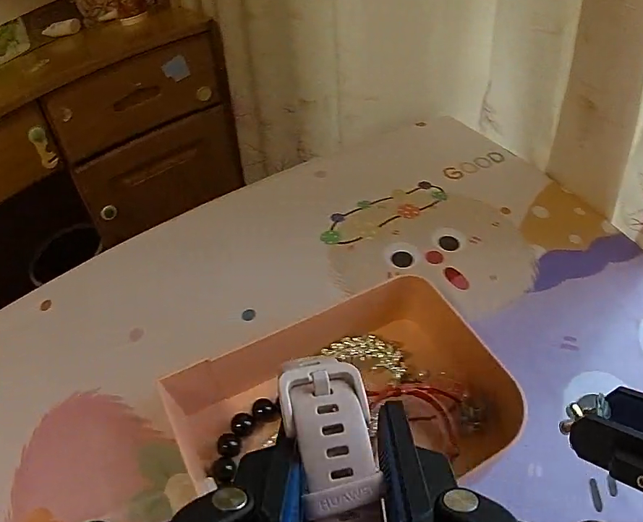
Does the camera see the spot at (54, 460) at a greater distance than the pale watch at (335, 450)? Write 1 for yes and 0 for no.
1
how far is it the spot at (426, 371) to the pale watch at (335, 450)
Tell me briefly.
Roughly 0.196 metres.
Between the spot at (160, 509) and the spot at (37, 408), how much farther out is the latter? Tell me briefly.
About 0.051 metres.
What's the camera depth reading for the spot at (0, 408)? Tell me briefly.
Estimated at 0.279 metres.
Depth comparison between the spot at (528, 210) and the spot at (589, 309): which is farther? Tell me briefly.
I think the spot at (528, 210).
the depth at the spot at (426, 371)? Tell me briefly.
It's 0.278 metres away.
